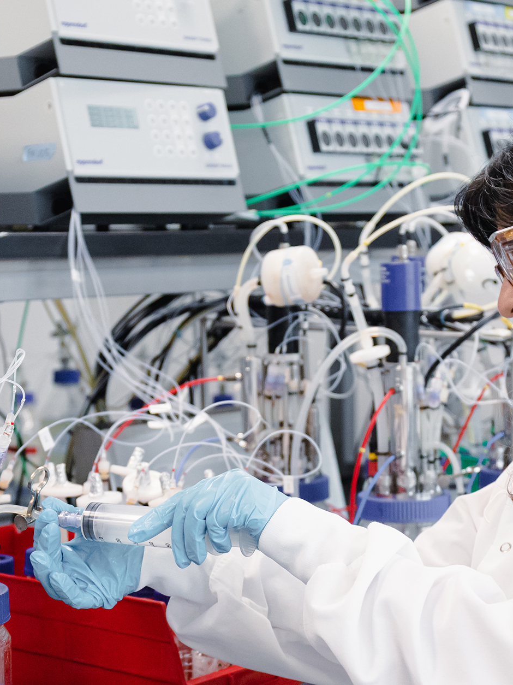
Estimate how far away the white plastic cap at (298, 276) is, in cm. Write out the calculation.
Endpoints: (261, 271), (328, 271)
Actual size ≈ 11.8 cm
Size in pixels = 328 - 261 = 67 px
Focal length ≈ 1020 px
Distance from the camera = focal length · actual size / size in pixels = 1020 · 11.8 / 67 = 179.6 cm
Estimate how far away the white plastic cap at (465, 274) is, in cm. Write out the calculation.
Endpoints: (426, 287), (500, 287)
Actual size ≈ 13.3 cm
Size in pixels = 500 - 426 = 74 px
Distance from the camera = focal length · actual size / size in pixels = 1020 · 13.3 / 74 = 183.3 cm
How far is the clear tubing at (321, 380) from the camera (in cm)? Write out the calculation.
Endpoints: (294, 424), (411, 384)
Actual size ≈ 20.4 cm
Size in pixels = √((411 - 294)² + (424 - 384)²) = 124 px
Distance from the camera = focal length · actual size / size in pixels = 1020 · 20.4 / 124 = 167.8 cm
